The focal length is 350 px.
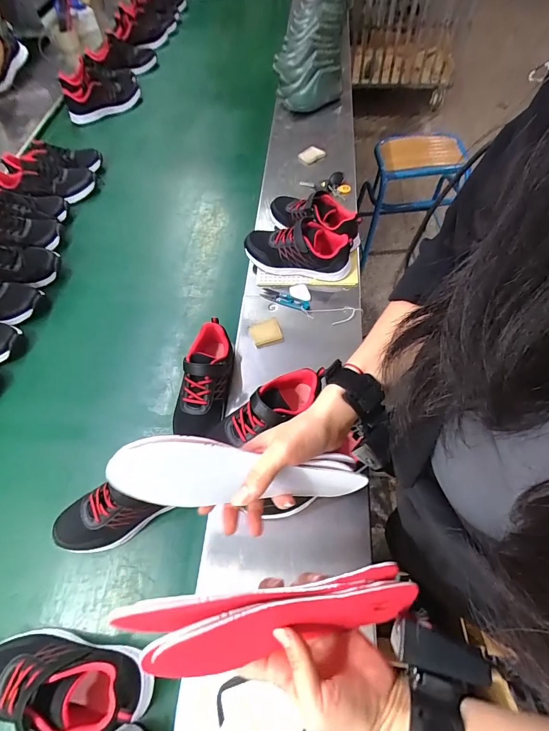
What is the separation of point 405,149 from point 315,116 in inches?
15.05

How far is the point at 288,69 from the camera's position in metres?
1.146

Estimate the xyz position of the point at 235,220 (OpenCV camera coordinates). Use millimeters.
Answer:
(-100, -370, 889)

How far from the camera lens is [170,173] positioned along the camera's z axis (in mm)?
1011

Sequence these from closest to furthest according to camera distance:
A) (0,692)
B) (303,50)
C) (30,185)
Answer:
(0,692)
(30,185)
(303,50)

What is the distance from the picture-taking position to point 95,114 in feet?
3.781

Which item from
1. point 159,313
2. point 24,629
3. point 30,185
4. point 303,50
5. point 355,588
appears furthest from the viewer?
point 303,50

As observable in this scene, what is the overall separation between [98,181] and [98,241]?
237mm

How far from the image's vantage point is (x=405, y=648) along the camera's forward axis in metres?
0.285

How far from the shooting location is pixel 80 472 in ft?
1.961

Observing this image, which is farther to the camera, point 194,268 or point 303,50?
point 303,50

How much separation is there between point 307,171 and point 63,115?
3.052 feet

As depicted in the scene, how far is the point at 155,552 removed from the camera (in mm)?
533

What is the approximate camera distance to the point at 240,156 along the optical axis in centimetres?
110.4

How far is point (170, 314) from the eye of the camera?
75.1cm

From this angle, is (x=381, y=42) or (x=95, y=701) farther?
(x=381, y=42)

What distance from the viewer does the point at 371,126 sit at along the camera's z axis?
2.089 meters

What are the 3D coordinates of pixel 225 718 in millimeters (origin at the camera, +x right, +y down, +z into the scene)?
(-57, 410, 405)

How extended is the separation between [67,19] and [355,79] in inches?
56.69

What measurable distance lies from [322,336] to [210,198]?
1.762ft

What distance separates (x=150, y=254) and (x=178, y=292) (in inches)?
5.27

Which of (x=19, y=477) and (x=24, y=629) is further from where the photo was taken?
(x=19, y=477)

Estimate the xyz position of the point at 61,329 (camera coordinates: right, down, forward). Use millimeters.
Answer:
(-466, -78, 763)
